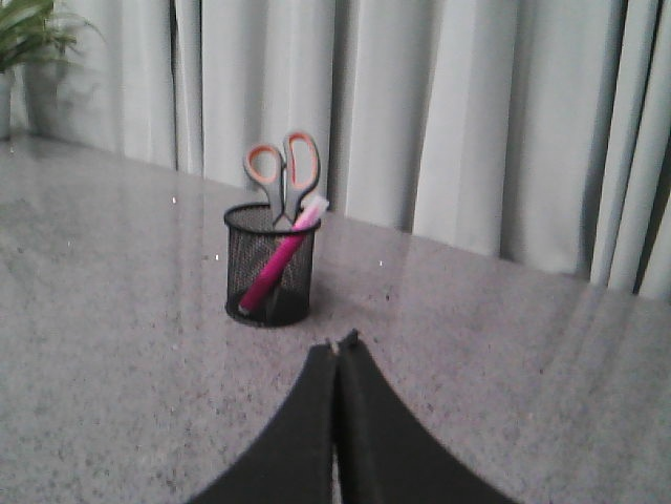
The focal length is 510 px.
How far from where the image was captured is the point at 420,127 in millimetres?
758

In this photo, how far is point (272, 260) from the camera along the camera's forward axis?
457 mm

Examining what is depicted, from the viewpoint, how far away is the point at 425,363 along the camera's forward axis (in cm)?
44.4

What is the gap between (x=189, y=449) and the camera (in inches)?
12.83

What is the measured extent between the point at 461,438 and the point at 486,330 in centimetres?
16.9

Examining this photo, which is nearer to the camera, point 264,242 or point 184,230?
point 264,242

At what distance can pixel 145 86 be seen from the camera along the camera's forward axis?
997 millimetres

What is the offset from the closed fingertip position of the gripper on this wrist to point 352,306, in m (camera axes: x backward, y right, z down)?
(-0.414, 0.013, 0.035)

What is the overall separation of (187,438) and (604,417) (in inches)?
12.12

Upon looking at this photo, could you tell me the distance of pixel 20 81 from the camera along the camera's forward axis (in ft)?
3.94

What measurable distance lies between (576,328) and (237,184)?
0.61 m

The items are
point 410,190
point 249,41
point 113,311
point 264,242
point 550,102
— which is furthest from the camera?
point 249,41

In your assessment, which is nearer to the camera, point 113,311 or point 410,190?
point 113,311

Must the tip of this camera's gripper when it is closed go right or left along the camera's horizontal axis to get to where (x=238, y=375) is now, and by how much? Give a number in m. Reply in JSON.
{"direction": "left", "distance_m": 0.079}

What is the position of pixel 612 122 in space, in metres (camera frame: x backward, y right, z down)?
(-0.593, 0.313, -0.136)

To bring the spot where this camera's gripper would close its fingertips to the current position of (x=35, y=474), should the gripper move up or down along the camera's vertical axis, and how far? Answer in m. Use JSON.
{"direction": "down", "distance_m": 0.101}

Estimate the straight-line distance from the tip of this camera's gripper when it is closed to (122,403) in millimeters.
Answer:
299

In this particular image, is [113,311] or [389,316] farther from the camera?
[389,316]

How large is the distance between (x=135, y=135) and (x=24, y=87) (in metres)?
0.37

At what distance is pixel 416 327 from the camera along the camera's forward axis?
503mm

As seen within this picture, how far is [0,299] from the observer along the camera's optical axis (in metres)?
0.48

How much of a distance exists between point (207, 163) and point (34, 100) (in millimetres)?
549

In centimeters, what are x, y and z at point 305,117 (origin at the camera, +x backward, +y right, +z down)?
(-81.6, -5.4, -19.7)

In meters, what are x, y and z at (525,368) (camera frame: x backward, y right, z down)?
(-0.453, 0.163, 0.111)

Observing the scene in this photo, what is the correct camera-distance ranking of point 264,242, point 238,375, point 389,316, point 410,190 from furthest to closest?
point 410,190
point 389,316
point 264,242
point 238,375

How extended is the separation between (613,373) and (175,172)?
0.80 meters

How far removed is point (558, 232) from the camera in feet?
2.15
